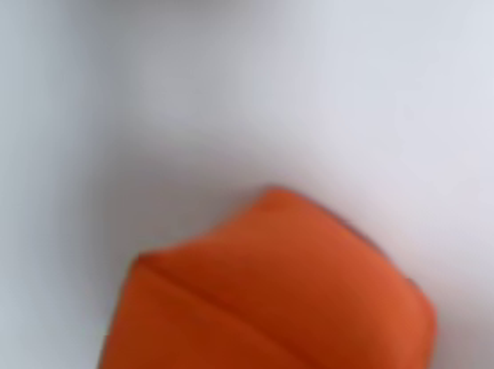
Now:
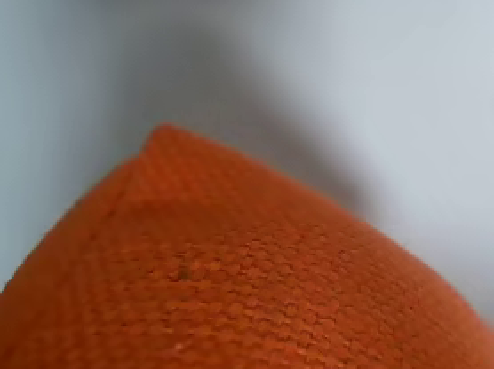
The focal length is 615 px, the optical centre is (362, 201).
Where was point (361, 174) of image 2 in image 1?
[395, 233]
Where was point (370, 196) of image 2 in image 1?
[402, 252]
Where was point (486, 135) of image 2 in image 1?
out of view
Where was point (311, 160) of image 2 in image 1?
[351, 221]
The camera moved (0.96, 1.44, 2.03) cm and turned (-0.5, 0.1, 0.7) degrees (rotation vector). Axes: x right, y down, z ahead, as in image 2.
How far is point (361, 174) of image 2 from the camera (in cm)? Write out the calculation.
Same point in image 1: (395, 233)
Lens distortion: small
With the camera's turn undone = (395, 233) rotated by (0.5, -0.1, -0.7) degrees = (394, 227)
Disparity in y = 227 - 174 = 53 px
Pixels from centre = 227 - 201 = 26 px
Depth = (focal length * move down - pixels from centre * move ahead) / disparity = (615 * 1.44 - 26 * 2.03) / 53 = (885.6 - 52.78) / 53 = 832.82 / 53 = 15.7 cm
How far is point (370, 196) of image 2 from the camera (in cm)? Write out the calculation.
Same point in image 1: (402, 252)
Lens distortion: small
With the camera's turn undone = (402, 252) rotated by (0.5, -0.1, -0.7) degrees = (401, 246)
Disparity in y = 246 - 196 = 50 px
Pixels from centre = 246 - 201 = 45 px
Depth = (focal length * move down - pixels from centre * move ahead) / disparity = (615 * 1.44 - 45 * 2.03) / 50 = (885.6 - 91.35) / 50 = 794.25 / 50 = 15.9 cm
